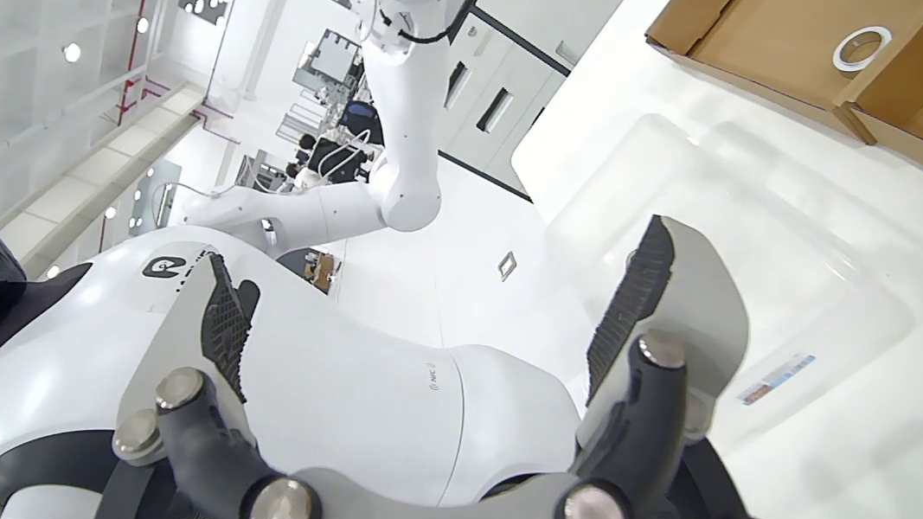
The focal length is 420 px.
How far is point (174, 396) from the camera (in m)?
0.075
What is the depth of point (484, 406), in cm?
47.7
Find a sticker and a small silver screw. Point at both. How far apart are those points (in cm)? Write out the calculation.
Sticker: pixel (785, 372), depth: about 33.2 cm
Small silver screw: pixel (280, 509), depth: about 5.7 cm
Difference in the image plane: about 32.4 cm
Depth difference = 33.2 - 5.7 = 27.5 cm
Distance = sqrt(difference in the image plane^2 + depth difference^2) = sqrt(32.4^2 + 27.5^2) = 42.5 cm
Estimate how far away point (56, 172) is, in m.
4.515
